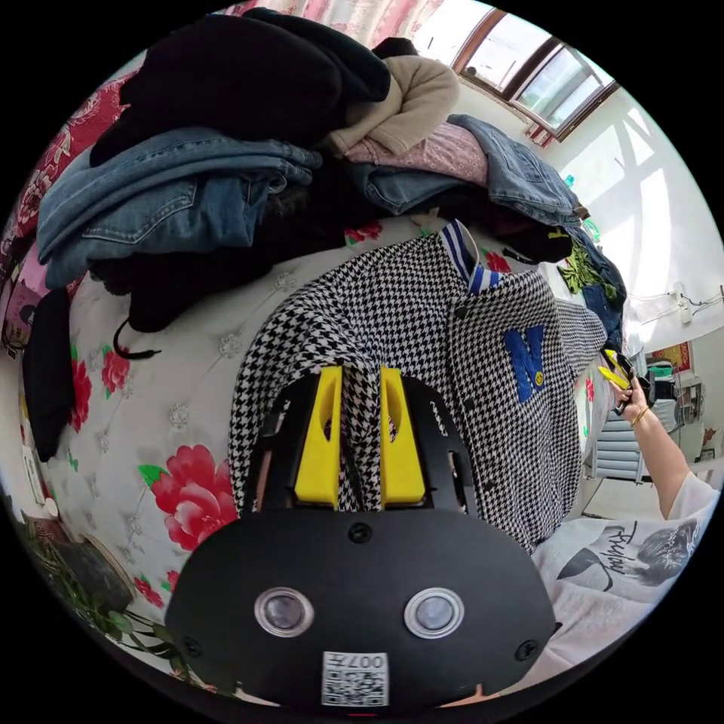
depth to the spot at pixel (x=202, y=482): 6 inches
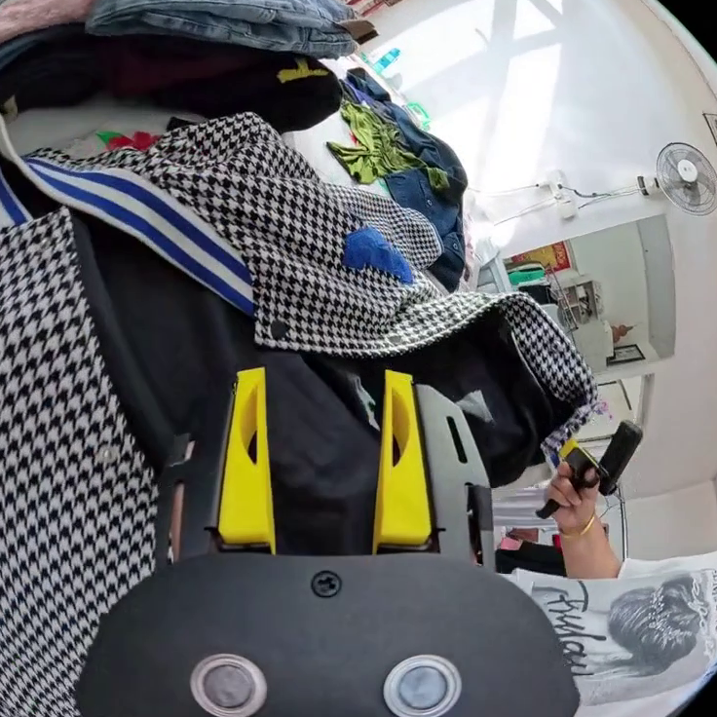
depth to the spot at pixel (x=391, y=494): 3 inches
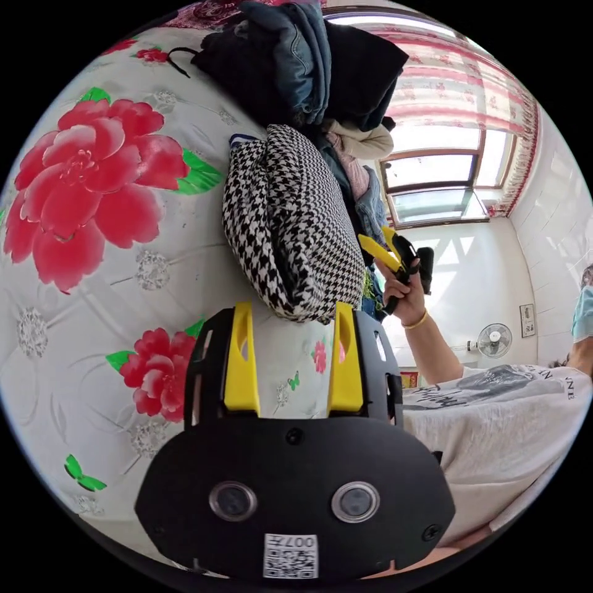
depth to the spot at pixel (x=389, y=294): 14 inches
